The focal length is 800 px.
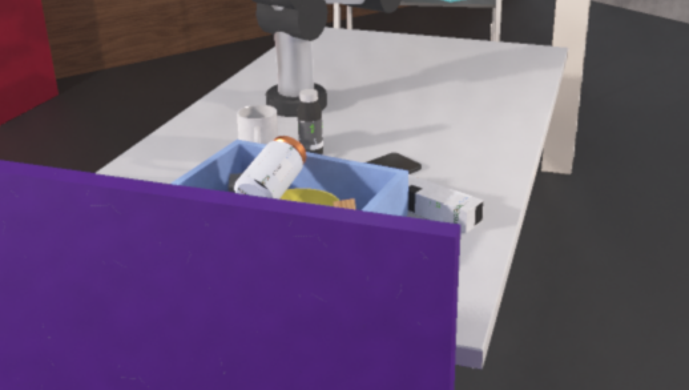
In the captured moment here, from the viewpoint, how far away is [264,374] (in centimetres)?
70.3

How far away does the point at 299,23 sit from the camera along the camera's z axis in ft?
4.897

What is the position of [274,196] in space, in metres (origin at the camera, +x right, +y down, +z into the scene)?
(-0.098, 0.001, 1.133)

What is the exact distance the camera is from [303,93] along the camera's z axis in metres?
1.375

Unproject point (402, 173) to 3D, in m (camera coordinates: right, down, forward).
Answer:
(0.086, -0.032, 1.181)

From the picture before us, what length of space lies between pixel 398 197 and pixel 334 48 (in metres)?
0.903

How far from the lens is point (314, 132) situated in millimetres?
1396

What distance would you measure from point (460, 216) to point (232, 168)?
37.9 cm

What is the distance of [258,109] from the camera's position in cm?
141.2

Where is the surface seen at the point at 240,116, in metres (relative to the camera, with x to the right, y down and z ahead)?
(-0.177, -0.134, 1.364)

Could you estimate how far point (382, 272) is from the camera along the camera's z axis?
0.614 meters

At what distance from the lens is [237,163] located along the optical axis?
1.300 meters

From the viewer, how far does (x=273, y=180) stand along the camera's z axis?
1.133 m

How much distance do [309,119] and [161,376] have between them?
2.330 feet

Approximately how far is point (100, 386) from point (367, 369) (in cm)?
27.6

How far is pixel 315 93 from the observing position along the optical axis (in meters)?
1.376
